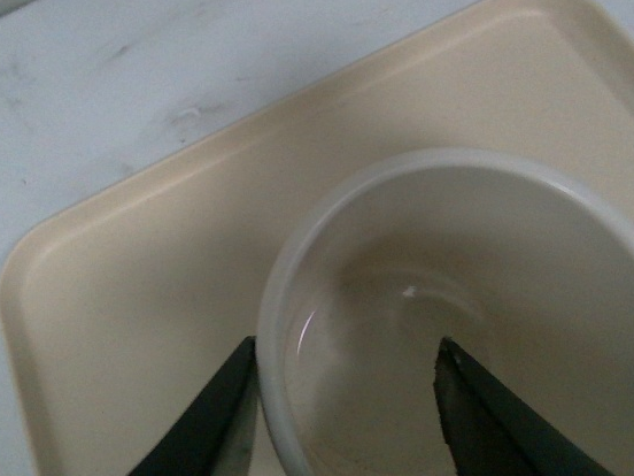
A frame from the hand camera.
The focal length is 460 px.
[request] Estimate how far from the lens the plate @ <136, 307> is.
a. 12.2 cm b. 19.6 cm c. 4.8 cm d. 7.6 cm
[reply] b. 19.6 cm
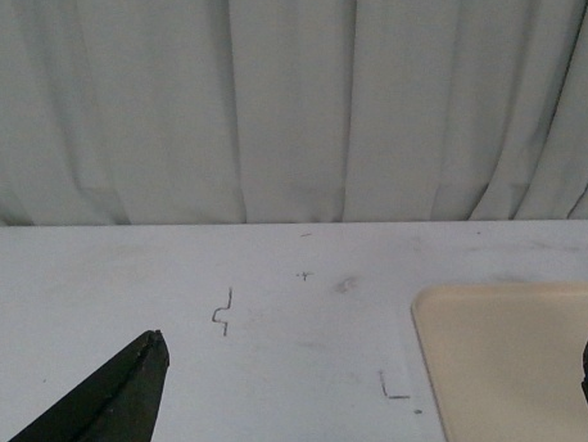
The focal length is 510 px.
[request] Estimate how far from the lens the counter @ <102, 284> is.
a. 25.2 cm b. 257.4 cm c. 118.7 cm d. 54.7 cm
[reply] d. 54.7 cm
